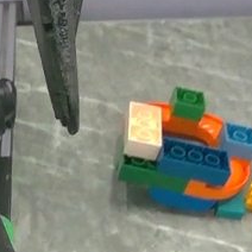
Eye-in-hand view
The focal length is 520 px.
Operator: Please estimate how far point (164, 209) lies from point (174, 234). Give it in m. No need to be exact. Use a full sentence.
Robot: From point (164, 209) to point (174, 234) it is 0.03 meters.
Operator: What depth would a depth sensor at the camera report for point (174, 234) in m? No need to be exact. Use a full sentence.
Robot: In this image, the depth of point (174, 234) is roughly 0.52 meters.
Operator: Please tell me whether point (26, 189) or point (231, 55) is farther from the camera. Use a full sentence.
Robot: Between point (26, 189) and point (231, 55), the greater distance from the camera belongs to point (231, 55).
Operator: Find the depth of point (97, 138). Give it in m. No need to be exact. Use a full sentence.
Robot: Point (97, 138) lies at roughly 0.59 meters from the camera.
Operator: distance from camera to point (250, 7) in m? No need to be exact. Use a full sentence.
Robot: From the lens, point (250, 7) is about 0.80 meters away.
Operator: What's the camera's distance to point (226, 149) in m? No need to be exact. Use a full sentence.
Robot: Seen from the camera, point (226, 149) lies at a depth of 0.55 meters.
